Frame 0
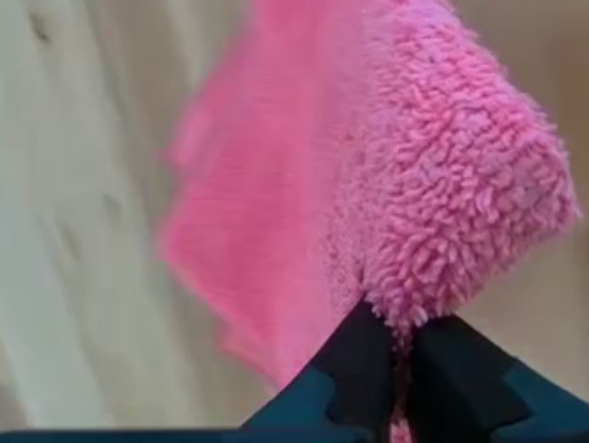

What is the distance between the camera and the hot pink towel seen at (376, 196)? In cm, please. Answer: 10.0 centimetres
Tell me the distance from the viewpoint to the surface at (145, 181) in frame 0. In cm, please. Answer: 23.8 centimetres
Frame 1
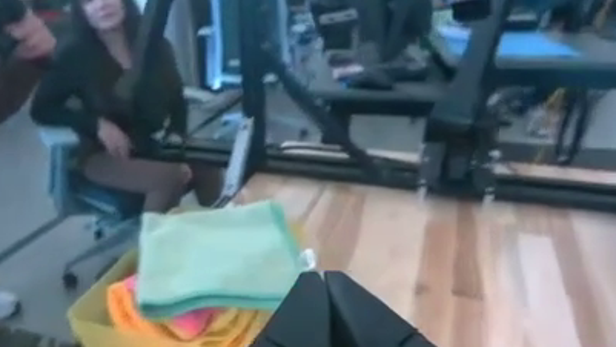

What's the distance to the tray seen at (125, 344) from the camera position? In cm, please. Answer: 44.3 centimetres
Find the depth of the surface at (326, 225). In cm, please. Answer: 77.0 centimetres
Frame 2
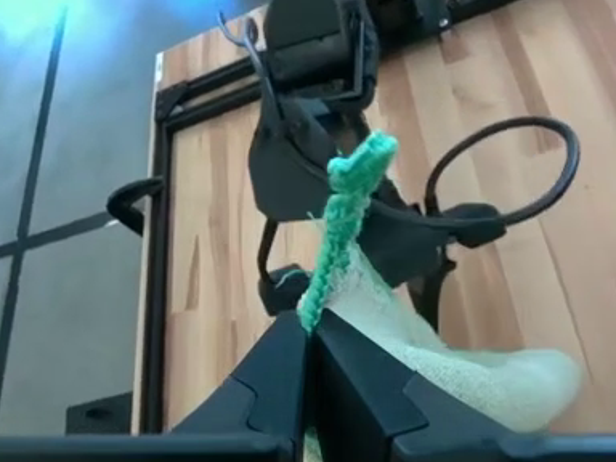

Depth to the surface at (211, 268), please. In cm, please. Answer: 66.3 centimetres
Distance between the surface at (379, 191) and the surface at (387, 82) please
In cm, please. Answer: 34.5 centimetres
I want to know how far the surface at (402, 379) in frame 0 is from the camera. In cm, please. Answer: 8.9 centimetres
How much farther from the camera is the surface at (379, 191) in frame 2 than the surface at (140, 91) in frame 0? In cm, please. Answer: 15.5 centimetres
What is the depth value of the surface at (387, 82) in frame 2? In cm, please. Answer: 68.4 centimetres
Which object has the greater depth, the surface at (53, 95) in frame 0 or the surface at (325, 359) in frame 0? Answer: the surface at (53, 95) in frame 0
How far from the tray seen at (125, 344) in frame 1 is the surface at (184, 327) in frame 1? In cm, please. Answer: 5.7 centimetres
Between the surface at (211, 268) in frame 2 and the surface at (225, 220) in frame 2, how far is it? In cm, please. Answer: 6.9 centimetres
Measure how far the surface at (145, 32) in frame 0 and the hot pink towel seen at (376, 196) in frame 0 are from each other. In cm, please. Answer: 15.7 centimetres
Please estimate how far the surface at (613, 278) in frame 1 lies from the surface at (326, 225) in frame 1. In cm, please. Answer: 38.0 centimetres
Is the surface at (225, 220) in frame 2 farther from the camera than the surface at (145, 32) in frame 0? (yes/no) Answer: yes
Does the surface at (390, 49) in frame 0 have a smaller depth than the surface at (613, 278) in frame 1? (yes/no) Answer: yes
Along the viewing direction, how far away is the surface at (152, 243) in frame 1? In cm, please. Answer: 55.0 centimetres
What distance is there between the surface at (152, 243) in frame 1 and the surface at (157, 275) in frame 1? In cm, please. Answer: 7.4 centimetres
